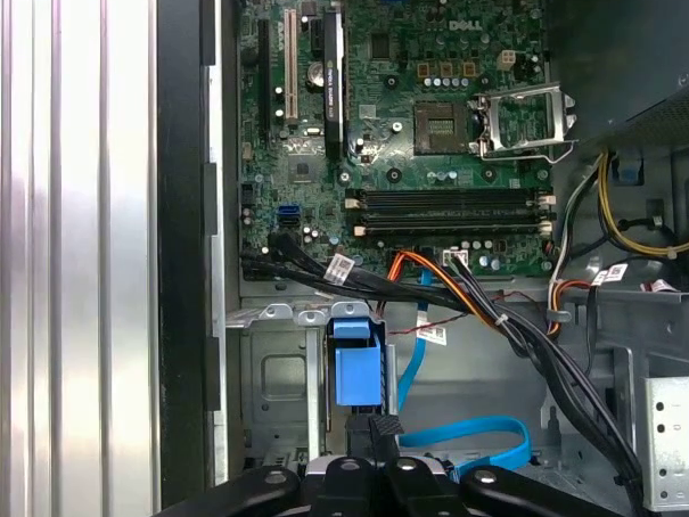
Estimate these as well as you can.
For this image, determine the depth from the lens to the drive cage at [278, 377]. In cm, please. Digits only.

36.0

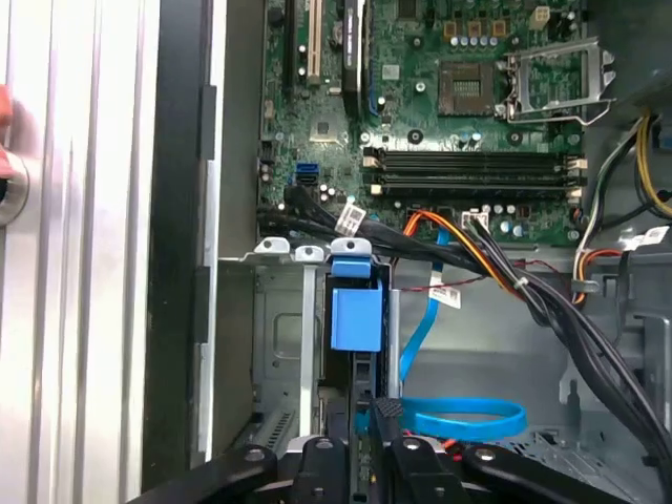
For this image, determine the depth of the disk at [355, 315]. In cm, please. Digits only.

17.7

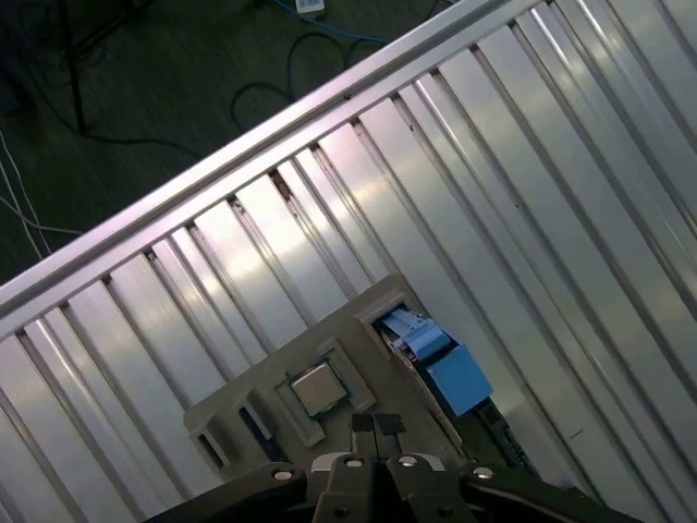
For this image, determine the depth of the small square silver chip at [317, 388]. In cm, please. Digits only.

33.1

